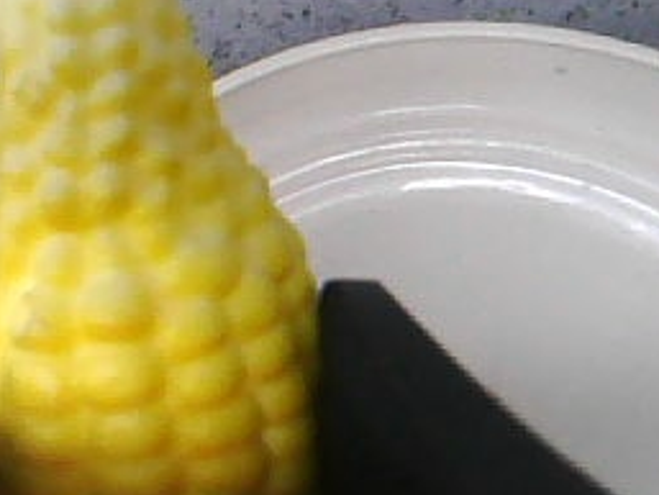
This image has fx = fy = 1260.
- What's the camera's distance to the spot at pixel <21, 393>? Give it in mm.
- 108 millimetres
- Find the depth of the spot at pixel <462, 306>. Give it in mm.
- 254 millimetres
- How far from the camera would you say the spot at pixel <278, 378> is? Give it in mm.
- 111 millimetres
